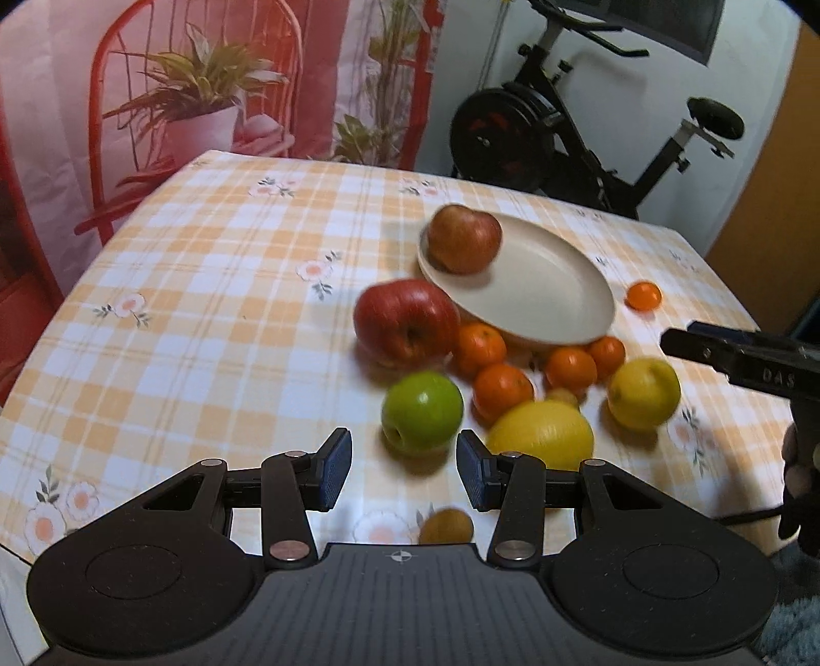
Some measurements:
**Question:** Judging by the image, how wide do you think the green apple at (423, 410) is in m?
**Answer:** ~0.046 m

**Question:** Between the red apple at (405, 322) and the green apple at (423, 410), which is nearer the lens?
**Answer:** The green apple

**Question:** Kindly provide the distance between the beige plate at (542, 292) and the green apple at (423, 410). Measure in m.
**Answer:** ~0.214 m

